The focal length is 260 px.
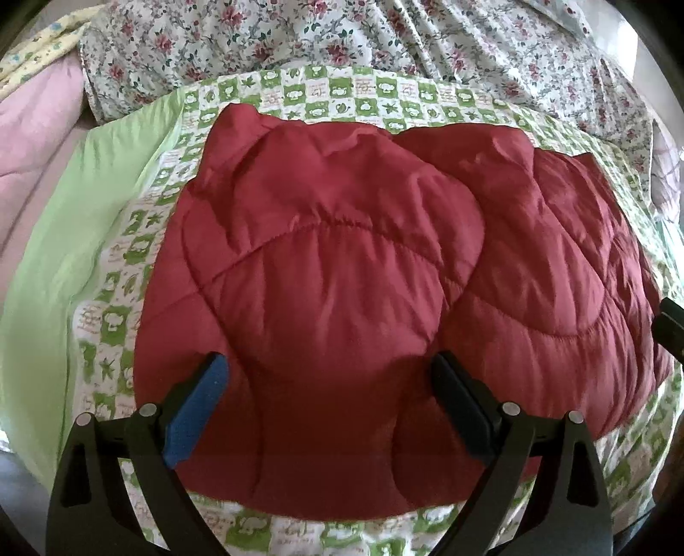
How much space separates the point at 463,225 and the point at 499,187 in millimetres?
53

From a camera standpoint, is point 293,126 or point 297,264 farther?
point 293,126

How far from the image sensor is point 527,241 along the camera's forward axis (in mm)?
120

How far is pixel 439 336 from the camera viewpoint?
0.110 m

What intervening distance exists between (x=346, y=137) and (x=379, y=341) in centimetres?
14.4

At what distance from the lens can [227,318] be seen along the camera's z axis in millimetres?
118

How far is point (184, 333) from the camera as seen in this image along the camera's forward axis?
0.116 metres

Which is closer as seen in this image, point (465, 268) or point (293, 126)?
point (465, 268)

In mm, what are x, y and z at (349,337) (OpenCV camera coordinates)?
(9, 24, 109)

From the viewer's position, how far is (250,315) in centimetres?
11.6

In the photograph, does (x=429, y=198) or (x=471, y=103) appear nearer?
(x=429, y=198)

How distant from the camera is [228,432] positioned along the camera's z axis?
0.100 m

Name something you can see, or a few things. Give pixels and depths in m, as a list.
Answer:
- green checked bedspread [128,257]: 0.242 m
- red quilted jacket [342,291]: 0.117 m

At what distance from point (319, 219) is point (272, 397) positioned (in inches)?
3.53

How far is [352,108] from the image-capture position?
36.3 cm

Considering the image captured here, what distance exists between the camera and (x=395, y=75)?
352 mm

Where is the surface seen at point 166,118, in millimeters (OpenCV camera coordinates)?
(-314, -311, 366)

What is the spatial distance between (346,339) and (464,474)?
88 millimetres
